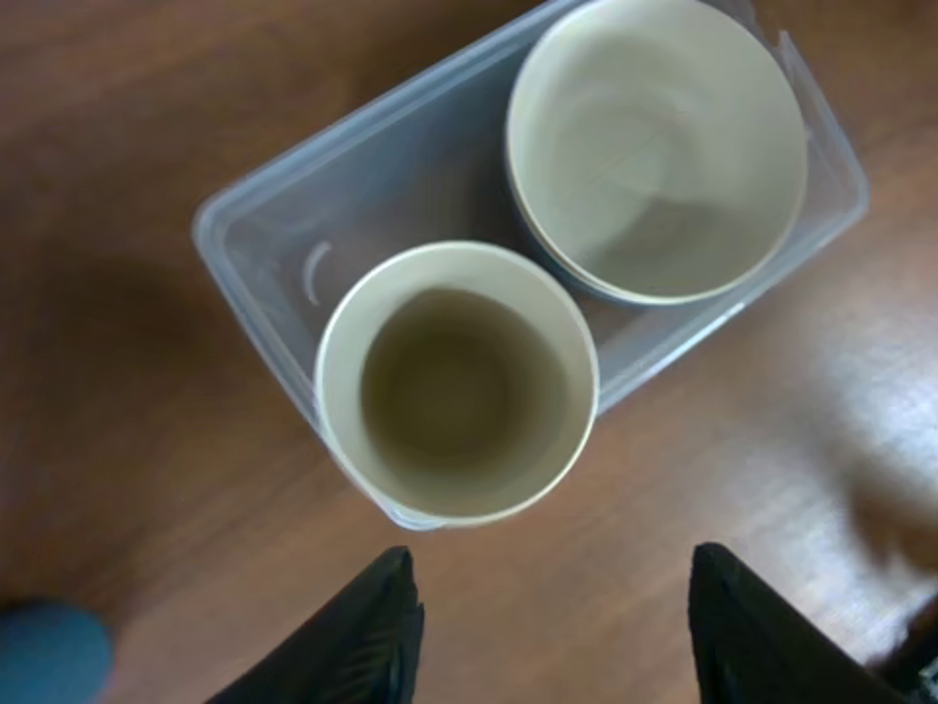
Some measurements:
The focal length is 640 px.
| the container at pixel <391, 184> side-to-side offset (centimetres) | left 10.7 |
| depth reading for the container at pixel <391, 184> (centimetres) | 40.2 |
